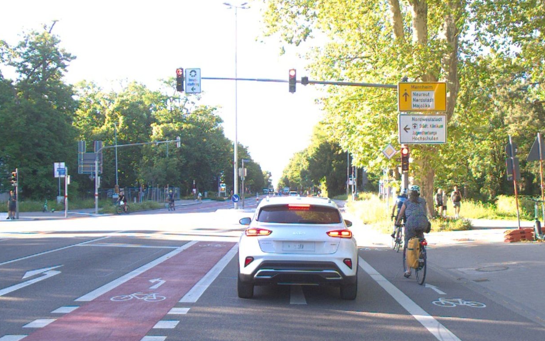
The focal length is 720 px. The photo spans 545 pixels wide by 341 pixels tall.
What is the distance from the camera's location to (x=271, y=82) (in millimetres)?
26960

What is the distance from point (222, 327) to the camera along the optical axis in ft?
27.5

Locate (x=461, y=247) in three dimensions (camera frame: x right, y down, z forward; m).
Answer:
(5.31, 2.07, 19.93)

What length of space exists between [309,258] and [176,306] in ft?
6.41

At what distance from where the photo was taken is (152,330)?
26.6 feet

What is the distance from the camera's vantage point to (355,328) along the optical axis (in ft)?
27.4

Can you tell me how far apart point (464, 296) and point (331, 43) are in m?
29.6

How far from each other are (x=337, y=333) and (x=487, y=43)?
20.9 metres

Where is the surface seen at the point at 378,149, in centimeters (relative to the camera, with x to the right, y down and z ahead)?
(411, -78, 2777)

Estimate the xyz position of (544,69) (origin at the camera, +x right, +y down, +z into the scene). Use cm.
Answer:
(1188, -420, 3099)

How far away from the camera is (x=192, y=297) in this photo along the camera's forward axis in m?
10.8

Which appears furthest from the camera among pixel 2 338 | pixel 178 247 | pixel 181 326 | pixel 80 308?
pixel 178 247

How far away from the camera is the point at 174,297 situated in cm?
1068

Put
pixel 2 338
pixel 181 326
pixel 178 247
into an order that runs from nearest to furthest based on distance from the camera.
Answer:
pixel 2 338 → pixel 181 326 → pixel 178 247

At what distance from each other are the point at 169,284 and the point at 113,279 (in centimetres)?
129

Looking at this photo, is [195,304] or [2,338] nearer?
[2,338]

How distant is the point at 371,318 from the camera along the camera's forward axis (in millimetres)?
9063

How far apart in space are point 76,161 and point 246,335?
65.2 meters

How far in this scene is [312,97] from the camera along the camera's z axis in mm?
30652

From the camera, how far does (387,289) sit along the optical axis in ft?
39.5

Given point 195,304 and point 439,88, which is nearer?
point 195,304

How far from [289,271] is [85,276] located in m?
5.16

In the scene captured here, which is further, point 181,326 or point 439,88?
point 439,88
